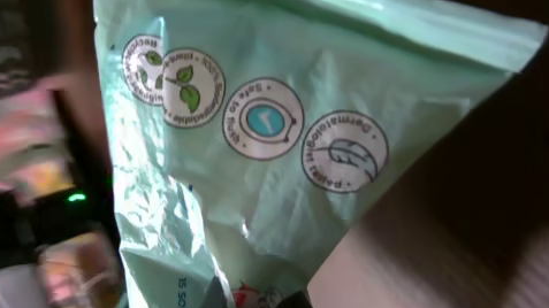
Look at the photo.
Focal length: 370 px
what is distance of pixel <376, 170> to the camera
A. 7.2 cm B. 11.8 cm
A. 7.2 cm
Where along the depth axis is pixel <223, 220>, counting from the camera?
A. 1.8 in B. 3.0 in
B. 3.0 in
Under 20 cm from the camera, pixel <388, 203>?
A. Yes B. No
A. Yes
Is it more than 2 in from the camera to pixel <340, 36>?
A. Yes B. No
A. Yes
